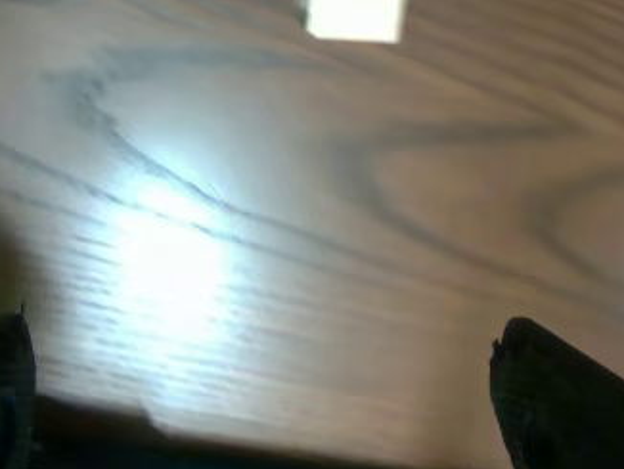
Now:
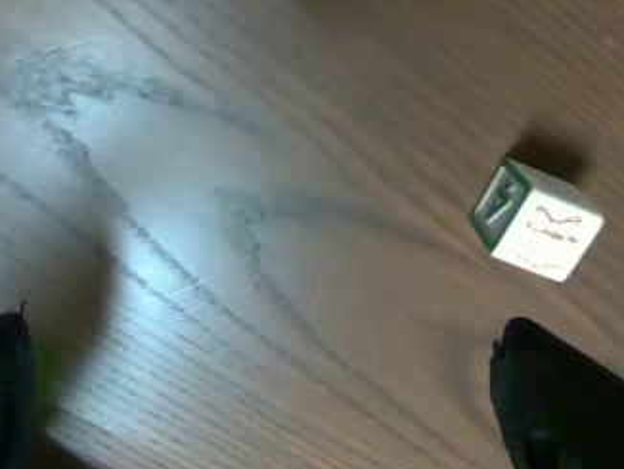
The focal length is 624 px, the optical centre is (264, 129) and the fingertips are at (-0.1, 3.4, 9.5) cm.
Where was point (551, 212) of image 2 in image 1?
out of view
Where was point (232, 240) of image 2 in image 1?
[83, 123]
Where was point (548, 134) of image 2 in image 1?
out of view
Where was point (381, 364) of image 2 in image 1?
[284, 202]
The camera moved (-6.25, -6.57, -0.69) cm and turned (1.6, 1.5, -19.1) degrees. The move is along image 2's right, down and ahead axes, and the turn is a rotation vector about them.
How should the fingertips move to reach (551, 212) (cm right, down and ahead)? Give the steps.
Same point in image 1: out of view, so can't triangulate
Estimated depth: about 21.5 cm
Right of the camera = (x - centre x) * depth / focal length = (551 - 264) * 21.5 / 624 = 9.9 cm
Down from the camera = (y - centre y) * depth / focal length = (212 - 129) * 21.5 / 624 = 2.9 cm
Offset = (right, down, depth) - fingertips = (9.9, 2.9, 21.5) - (-0.1, 3.4, 9.5) = (10.0, -0.5, 12.0) cm
Would closing now pinch that exact spot? no
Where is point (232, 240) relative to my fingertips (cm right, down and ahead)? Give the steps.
Same point in image 1: (83, 123)
Lens distortion: small
With the camera's turn undone = (83, 123) rotated by (-1.6, -1.5, 19.1) degrees = (75, 78)
Parallax in y = 78 - 240 = -162 px
Pixels from centre = 78 - 129 = -51 px
Depth = (focal length * move down - pixels from centre * move ahead) / parallax = (624 * (-6.57) - (-51) * (-0.69)) / (-162) = (-4099.68 - 35.19) / (-162) = -4134.87 / (-162) = 25.5 cm
Right of the camera = (x - centre x) * depth / focal length = (232 - 264) * 25.5 / 624 = -1.3 cm
Down from the camera = (y - centre y) * depth / focal length = (240 - 129) * 25.5 / 624 = 4.5 cm
Offset = (right, down, depth) - fingertips = (-1.3, 4.5, 25.5) - (-0.1, 3.4, 9.5) = (-1.2, 1.1, 16.0) cm
Would closing now pinch that exact spot? no
